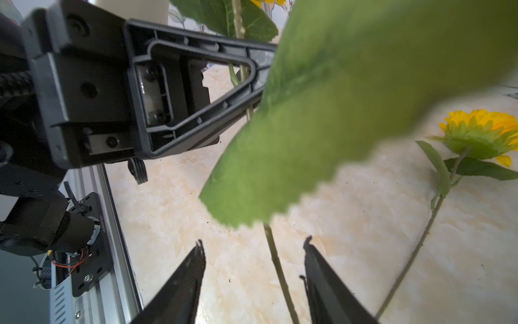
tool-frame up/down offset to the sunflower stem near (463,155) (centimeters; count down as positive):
3.9
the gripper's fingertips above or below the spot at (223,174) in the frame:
below
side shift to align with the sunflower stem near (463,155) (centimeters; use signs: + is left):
-32.5
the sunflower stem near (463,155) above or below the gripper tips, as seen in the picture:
above
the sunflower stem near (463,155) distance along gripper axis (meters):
0.191
